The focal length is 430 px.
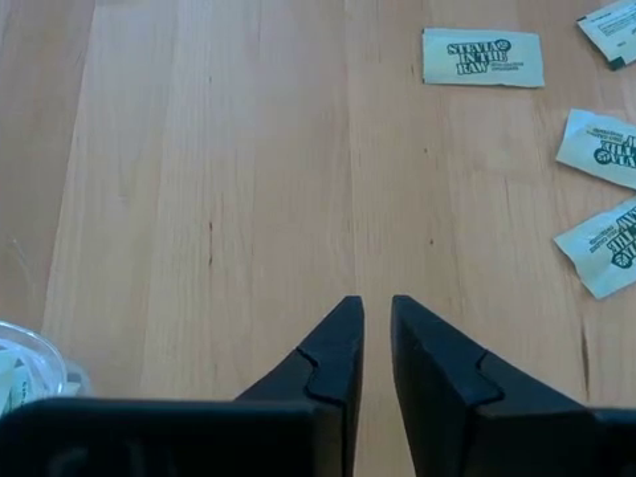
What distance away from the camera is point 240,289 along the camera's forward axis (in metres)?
0.19

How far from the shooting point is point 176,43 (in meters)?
0.23

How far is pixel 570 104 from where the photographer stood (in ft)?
0.71

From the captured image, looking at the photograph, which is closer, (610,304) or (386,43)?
(610,304)

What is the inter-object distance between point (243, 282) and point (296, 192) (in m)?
0.05

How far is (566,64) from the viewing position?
0.23m

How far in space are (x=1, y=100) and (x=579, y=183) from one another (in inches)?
11.67

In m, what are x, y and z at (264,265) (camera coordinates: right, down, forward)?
(-0.024, 0.012, 0.196)

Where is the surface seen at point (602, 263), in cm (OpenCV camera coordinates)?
(12.9, 1.1, 19.2)

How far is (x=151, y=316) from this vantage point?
0.19 metres

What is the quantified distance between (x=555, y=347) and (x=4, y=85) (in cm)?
30.2

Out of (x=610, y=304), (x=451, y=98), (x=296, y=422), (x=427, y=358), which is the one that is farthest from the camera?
(x=451, y=98)

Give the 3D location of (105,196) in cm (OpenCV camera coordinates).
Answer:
(-10.3, -2.0, 20.8)

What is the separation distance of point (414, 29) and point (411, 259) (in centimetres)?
12.9

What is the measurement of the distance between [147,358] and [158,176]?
3.38 inches

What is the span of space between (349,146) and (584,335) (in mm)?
137

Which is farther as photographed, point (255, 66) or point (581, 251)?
point (255, 66)

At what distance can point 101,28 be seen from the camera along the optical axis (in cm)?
23.8

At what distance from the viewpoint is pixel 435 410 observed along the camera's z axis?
0.234 feet

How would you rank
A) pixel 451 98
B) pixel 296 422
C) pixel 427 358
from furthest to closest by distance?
pixel 451 98
pixel 427 358
pixel 296 422

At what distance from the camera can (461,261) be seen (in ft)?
0.64

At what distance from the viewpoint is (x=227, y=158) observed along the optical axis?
213 millimetres

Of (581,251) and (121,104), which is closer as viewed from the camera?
(581,251)
